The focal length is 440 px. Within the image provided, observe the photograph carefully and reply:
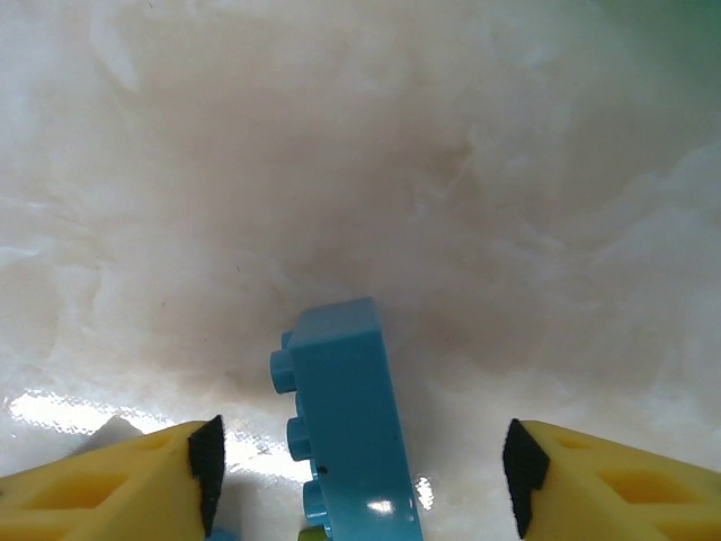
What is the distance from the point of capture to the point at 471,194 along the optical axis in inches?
4.56

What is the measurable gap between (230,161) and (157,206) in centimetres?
2.2

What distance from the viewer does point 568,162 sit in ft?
0.379

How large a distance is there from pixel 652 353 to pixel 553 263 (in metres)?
0.040

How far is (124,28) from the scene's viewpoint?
10.7cm

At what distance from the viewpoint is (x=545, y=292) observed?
0.394 feet

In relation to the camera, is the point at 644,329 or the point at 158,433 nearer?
the point at 158,433

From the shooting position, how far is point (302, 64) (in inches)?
4.32

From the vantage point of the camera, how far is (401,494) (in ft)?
0.309

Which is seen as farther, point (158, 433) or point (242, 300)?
point (242, 300)

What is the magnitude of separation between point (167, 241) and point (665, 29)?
13.9cm

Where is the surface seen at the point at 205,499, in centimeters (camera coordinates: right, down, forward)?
(-3.0, 4.3, 8.4)

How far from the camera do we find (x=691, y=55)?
113 mm

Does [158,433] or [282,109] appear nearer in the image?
[158,433]

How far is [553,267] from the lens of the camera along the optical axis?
0.119 m

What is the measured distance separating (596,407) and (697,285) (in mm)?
44

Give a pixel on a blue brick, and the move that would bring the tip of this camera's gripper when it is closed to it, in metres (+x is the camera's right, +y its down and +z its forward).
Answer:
(344,434), offset (-0.004, -0.002, -0.002)

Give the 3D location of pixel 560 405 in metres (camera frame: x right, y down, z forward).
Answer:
(0.057, 0.037, 0.125)
